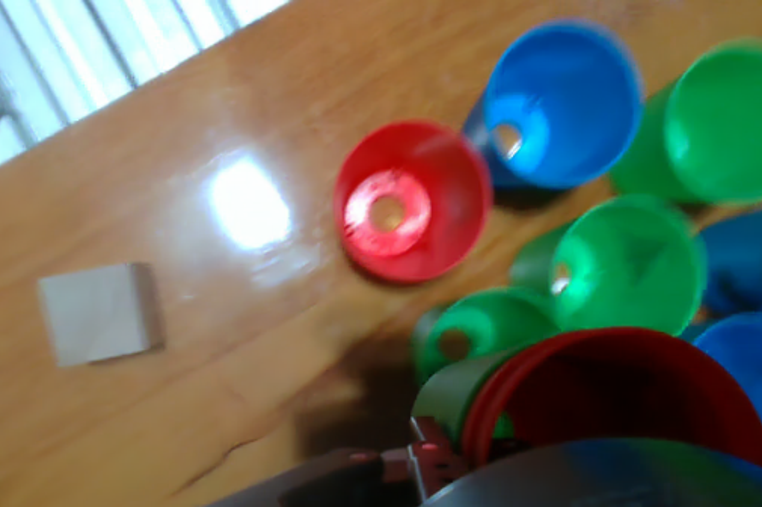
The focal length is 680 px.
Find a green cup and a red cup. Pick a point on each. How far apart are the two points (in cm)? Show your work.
Green cup: pixel (616, 264), depth ≈ 40.9 cm
Red cup: pixel (415, 165), depth ≈ 39.6 cm
Difference in the image plane ≈ 13.4 cm
Depth difference = 40.9 - 39.6 = 1.3 cm
Total distance = sqrt(difference in the image plane^2 + depth difference^2) = sqrt(13.4^2 + 1.3^2) = 13.5 cm
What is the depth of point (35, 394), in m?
0.412
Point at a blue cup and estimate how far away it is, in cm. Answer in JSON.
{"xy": [563, 92], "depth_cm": 39.1}
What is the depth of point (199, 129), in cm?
41.7
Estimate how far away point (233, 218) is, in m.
0.418
